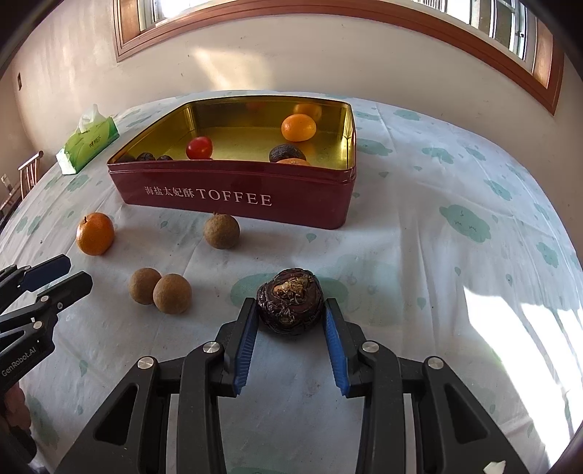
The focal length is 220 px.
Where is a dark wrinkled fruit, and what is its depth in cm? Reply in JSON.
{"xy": [290, 305], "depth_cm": 10.8}
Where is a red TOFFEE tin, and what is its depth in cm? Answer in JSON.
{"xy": [233, 197], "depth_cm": 15.9}
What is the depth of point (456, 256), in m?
0.149
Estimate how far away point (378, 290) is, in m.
0.134
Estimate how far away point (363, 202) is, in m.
0.184
